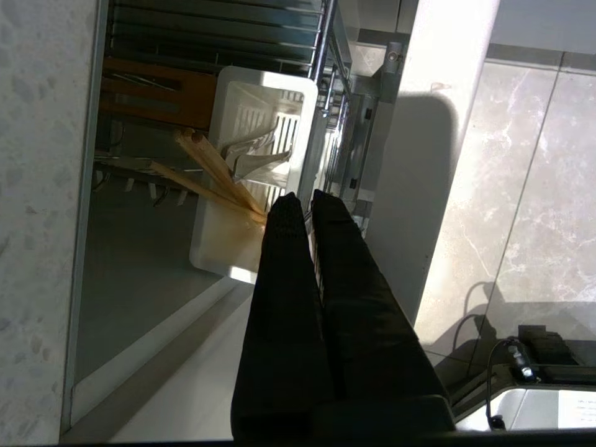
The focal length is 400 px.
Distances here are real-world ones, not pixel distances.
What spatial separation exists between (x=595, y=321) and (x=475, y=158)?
38.1 centimetres

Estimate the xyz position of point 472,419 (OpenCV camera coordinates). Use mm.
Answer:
(277, 314, 653)

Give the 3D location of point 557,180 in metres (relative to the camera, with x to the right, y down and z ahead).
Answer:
(0.478, -0.078, 0.773)

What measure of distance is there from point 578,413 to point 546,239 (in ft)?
1.020

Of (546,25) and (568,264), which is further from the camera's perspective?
(568,264)

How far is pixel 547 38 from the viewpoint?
0.597 metres

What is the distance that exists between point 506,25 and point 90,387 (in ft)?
2.034

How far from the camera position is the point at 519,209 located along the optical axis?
31.19 inches

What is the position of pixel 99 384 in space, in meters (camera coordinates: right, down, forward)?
(-0.101, 0.082, 0.197)

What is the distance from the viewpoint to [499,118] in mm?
778

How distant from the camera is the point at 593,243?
772 millimetres

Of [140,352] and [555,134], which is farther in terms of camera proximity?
[555,134]

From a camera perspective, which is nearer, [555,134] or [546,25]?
[546,25]

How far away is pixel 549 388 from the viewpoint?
620 mm

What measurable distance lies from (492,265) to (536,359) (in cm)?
19.0

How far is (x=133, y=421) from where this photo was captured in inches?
7.85

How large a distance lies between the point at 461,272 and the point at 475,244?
0.202 feet

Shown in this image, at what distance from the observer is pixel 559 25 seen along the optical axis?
20.67 inches

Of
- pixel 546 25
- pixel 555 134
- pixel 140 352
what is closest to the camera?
pixel 140 352

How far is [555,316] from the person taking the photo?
31.52 inches

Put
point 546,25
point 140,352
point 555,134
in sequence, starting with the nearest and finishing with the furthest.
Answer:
point 140,352 → point 546,25 → point 555,134

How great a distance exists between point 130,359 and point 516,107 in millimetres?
794

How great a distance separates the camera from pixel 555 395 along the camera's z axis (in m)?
0.615
